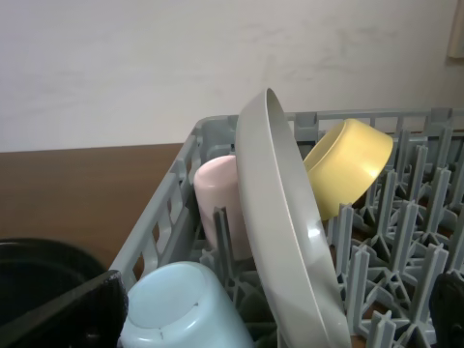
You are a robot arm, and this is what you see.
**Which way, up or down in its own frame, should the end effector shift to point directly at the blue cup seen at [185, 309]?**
down

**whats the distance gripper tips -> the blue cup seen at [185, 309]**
3.5 inches

